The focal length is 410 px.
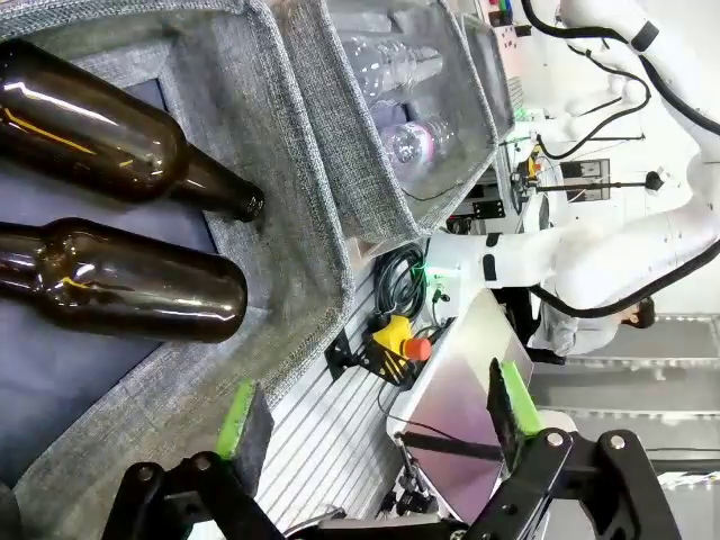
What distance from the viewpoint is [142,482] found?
0.278ft

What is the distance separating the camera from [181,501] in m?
0.09

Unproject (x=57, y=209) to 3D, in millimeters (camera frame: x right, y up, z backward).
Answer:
(-171, 37, -184)

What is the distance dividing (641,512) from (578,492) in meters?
0.03

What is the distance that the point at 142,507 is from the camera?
0.250 feet

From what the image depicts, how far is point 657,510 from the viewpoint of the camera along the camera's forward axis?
2.46 inches

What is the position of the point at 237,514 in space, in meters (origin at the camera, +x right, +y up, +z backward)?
(-0.027, -0.054, -0.078)

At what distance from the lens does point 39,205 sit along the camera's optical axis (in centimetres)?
17.3

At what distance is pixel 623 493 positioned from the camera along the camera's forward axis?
7.2 centimetres

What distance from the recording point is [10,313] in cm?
15.9

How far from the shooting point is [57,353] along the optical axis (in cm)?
18.5

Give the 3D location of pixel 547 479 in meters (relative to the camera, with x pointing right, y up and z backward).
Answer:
(0.043, -0.047, -0.078)

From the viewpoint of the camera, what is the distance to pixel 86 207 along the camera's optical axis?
201 millimetres
